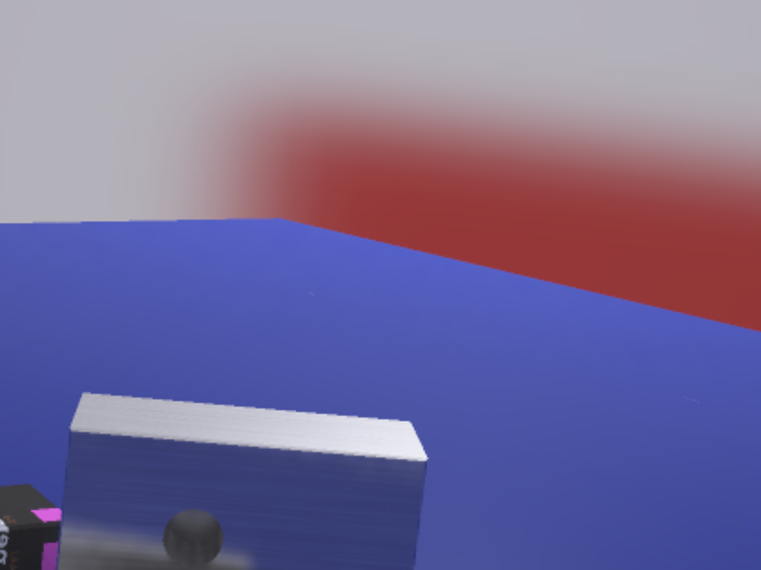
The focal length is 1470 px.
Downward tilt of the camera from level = 9 degrees
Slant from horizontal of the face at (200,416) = 0 degrees
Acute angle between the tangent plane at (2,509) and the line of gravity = 90 degrees
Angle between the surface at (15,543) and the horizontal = 90 degrees
